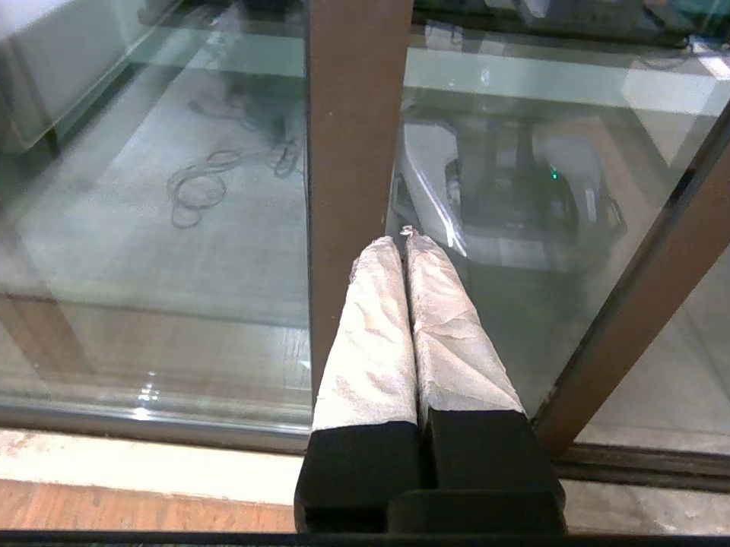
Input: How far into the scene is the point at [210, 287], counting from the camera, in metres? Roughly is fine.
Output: ~0.73m
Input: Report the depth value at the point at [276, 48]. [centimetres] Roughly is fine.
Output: ~46cm
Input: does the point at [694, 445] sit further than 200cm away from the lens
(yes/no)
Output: no
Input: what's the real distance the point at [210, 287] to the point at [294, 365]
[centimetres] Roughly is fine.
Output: ~24cm
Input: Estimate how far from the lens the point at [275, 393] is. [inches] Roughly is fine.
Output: ~38in
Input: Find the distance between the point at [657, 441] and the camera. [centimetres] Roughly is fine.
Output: ~105cm
